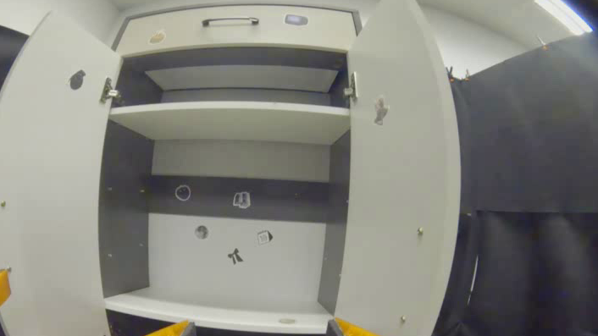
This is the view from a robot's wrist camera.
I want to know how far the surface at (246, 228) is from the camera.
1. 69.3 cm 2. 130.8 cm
1
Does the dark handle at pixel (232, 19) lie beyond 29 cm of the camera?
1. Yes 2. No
1
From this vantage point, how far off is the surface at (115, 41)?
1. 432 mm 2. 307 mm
1
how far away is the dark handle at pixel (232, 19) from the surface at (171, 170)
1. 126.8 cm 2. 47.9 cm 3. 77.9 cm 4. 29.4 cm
2
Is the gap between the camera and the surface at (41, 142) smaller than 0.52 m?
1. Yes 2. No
1
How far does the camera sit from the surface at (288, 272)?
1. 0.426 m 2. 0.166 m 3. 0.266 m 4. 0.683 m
4
